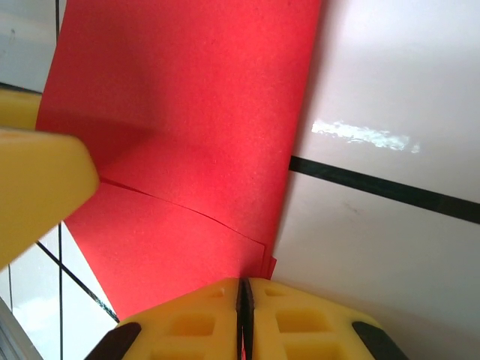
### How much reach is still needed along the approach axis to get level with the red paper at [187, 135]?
0.019 m

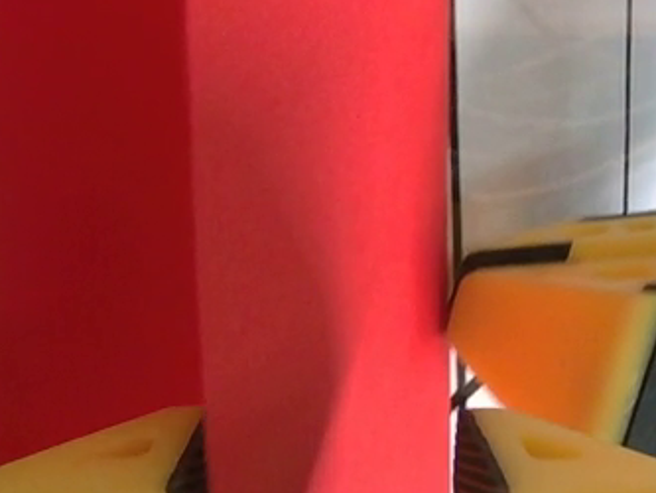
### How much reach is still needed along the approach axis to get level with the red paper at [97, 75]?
0.008 m

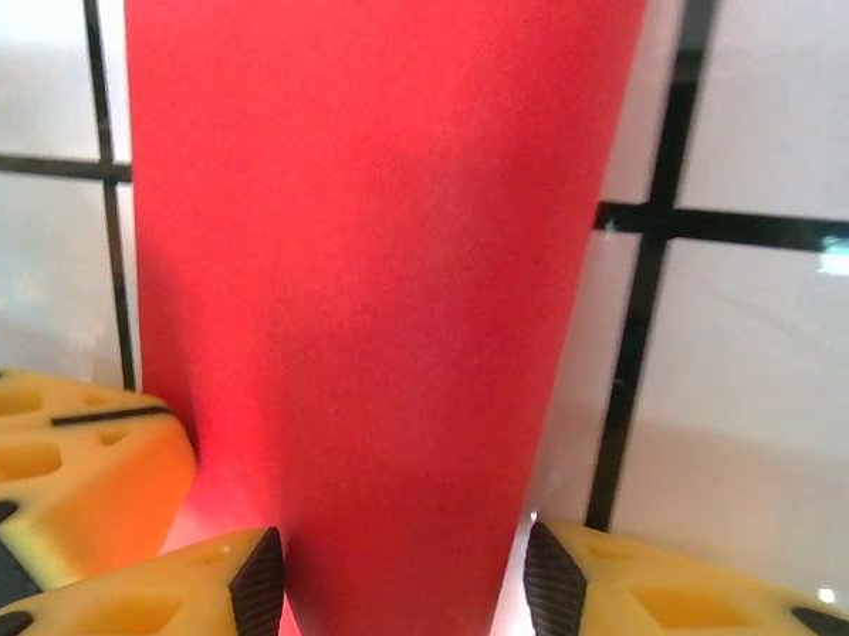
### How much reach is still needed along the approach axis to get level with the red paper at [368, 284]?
0.016 m

